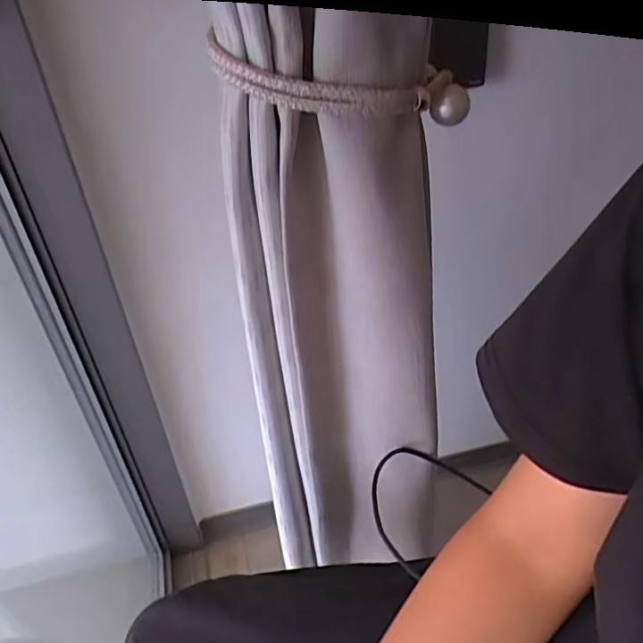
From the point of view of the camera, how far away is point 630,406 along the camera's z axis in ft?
0.857

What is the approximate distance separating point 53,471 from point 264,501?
0.392 metres

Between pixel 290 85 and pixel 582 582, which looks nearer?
pixel 582 582

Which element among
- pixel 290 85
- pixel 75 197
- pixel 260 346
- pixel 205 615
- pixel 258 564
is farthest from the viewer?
pixel 258 564

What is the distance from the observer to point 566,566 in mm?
367

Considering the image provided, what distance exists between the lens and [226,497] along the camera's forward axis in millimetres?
1136

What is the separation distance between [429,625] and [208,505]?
2.610 ft

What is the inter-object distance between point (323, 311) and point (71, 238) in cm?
33.8

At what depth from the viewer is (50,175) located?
2.138 ft

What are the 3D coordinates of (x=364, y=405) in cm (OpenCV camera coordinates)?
(4.5, 8.7, 62.7)

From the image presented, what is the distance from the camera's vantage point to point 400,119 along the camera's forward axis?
458 millimetres

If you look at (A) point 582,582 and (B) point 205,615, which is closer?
(A) point 582,582

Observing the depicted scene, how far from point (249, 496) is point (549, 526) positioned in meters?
0.864

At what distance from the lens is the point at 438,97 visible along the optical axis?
0.471m

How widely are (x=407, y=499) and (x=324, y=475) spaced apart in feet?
0.451

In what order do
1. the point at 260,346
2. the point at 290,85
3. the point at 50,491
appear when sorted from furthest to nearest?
1. the point at 50,491
2. the point at 260,346
3. the point at 290,85

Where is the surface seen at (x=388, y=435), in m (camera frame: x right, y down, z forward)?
(0.073, 0.123, 0.650)

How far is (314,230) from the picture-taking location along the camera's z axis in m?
0.502

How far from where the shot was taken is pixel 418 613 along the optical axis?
1.303ft

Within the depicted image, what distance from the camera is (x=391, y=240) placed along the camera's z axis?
1.748 feet

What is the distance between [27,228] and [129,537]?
635 mm

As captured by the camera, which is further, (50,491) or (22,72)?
(50,491)

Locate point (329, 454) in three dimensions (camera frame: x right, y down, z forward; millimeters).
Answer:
(8, 147, 664)
